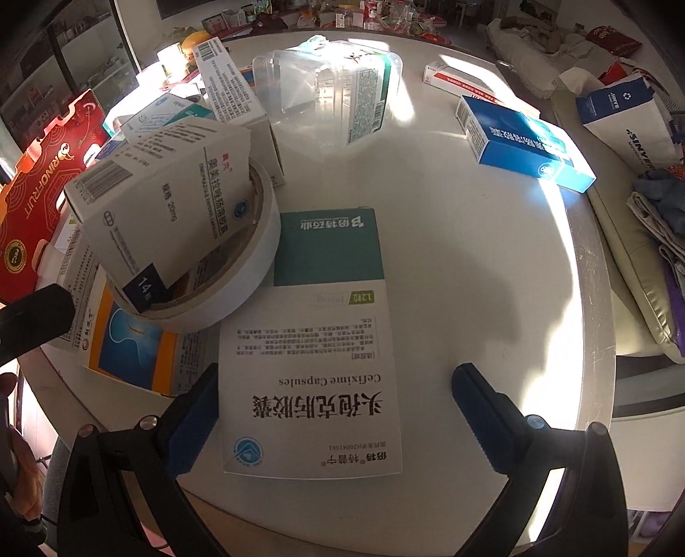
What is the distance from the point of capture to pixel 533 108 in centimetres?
18.0

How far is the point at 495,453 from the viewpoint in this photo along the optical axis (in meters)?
0.063

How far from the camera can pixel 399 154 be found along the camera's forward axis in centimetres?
16.8

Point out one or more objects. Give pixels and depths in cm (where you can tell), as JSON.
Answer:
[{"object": "flat green-and-white Cefixime box", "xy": [313, 364], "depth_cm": 9.5}, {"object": "blue box", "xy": [522, 142], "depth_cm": 14.6}, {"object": "red carton", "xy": [39, 193]}, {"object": "clear plastic bin", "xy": [330, 90]}, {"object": "white paper bag", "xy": [621, 116]}]

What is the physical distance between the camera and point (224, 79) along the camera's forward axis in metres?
0.102

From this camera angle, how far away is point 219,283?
0.081 m

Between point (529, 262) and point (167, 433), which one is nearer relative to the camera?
point (167, 433)

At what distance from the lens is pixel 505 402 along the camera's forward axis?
73 mm

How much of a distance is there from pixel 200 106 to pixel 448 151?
18.7 centimetres

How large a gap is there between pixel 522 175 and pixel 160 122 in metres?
0.285

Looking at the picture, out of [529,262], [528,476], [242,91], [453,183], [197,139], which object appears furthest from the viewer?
[453,183]

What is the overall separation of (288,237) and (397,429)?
0.305 feet

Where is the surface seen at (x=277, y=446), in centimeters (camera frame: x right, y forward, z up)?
(-2.4, 8.3, -5.8)

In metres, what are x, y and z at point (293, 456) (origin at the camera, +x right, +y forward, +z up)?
(-0.018, 0.082, -0.062)

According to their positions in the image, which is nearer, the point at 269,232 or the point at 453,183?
the point at 269,232

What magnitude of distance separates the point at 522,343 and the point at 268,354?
5.08 inches

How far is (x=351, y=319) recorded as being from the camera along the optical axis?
101 millimetres

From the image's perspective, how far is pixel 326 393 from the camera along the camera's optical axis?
3.58 inches
